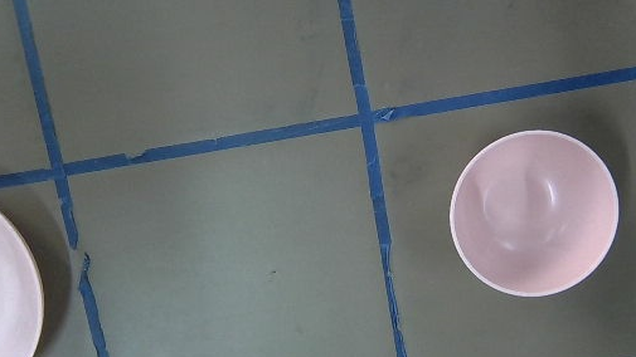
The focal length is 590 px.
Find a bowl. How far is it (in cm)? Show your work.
Position in the image: (534, 197)
Edge pixels: (450, 213), (617, 213)
Size in the image = 617 - 450 = 167 px
Physical size: about 11.8 cm
Distance from the camera = focal length * physical size / size in the image = 590 * 11.8 / 167 = 41.7 cm
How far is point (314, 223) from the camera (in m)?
0.464
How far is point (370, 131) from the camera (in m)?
0.455
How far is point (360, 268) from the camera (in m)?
0.471
